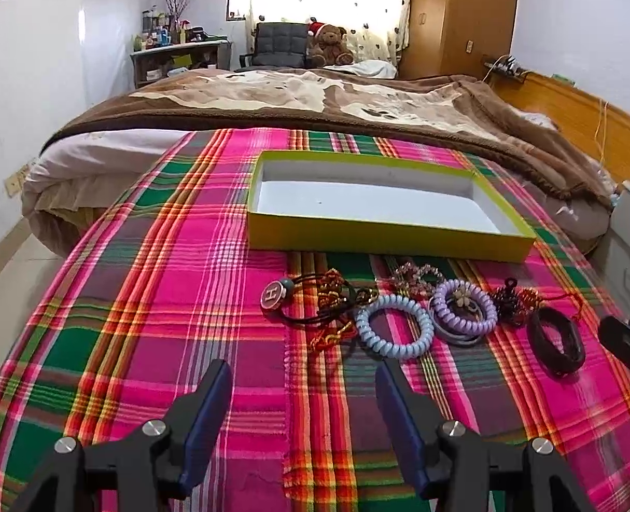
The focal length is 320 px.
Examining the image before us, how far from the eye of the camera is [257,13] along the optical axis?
2100 mm

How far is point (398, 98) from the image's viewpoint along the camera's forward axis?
133.3cm

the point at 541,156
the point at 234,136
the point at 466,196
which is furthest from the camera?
the point at 541,156

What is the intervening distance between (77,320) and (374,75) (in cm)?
255.6

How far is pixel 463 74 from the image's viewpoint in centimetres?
174.7

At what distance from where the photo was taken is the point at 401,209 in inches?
13.11

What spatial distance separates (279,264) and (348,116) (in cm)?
68.7

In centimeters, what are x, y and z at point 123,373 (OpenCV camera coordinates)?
(-11.3, 6.7, 15.4)

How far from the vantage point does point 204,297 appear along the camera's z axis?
21.2cm

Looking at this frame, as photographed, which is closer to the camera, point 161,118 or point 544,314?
point 544,314

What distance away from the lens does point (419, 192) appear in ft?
1.23

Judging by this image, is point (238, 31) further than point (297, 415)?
Yes

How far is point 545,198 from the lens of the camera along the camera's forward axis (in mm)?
687

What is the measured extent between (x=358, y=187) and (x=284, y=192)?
86 millimetres

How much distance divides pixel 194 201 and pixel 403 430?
300mm

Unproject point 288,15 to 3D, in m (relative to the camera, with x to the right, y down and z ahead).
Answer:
(-0.195, -2.044, 2.133)

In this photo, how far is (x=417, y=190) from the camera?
1.244 ft

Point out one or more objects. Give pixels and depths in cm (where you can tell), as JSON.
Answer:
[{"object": "blue coil band", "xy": [394, 327]}, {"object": "fuzzy brown blanket", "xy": [307, 97], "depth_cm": 106.5}, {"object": "woven plaid cloth", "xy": [183, 300], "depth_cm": 20.8}, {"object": "yellow-green box", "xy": [385, 237], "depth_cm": 25.5}]
